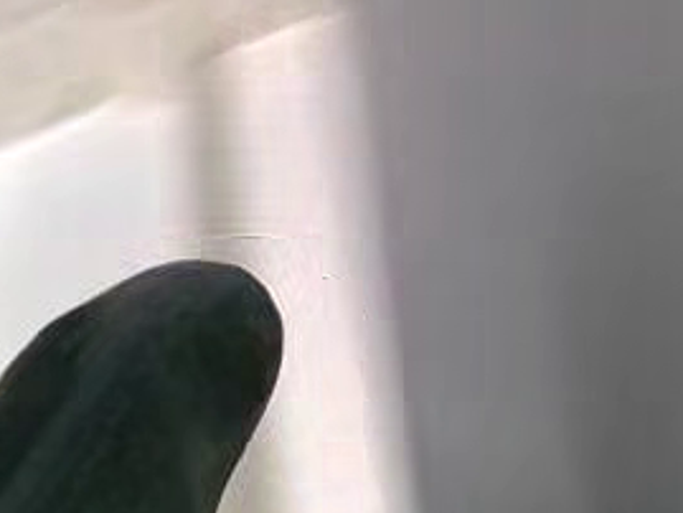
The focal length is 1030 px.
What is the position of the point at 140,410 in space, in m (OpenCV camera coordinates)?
(-0.014, 0.011, 0.076)

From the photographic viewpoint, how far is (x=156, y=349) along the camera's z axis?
80mm

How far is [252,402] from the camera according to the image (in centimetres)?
9.9

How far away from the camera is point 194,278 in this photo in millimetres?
101

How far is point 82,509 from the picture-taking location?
6.7cm

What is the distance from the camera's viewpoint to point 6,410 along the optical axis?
0.074m

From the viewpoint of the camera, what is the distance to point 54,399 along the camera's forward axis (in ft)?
0.237

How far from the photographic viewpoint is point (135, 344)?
7.9 cm

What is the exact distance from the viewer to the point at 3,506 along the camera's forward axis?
0.065 meters

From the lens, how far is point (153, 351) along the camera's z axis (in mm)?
79
